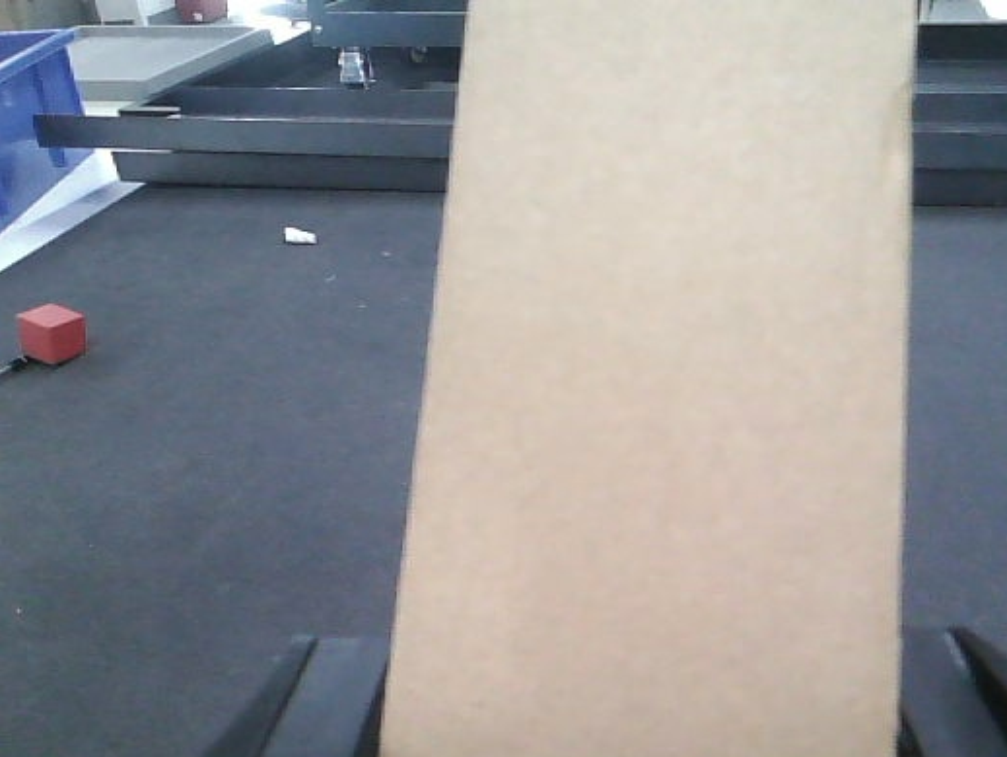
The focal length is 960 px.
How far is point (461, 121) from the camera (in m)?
0.099
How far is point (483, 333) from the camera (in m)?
0.094
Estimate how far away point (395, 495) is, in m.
0.639
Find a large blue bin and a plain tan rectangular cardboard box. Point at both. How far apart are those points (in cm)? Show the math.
Large blue bin: at (32, 59), depth ≈ 115.3 cm
Plain tan rectangular cardboard box: at (642, 705), depth ≈ 8.8 cm
Offset across the image ≈ 84.4 cm
Depth offset = 115.3 − 8.8 = 106.5 cm
Distance = √(offset across the image² + depth offset²) = √(84.4² + 106.5²) = 135.9 cm
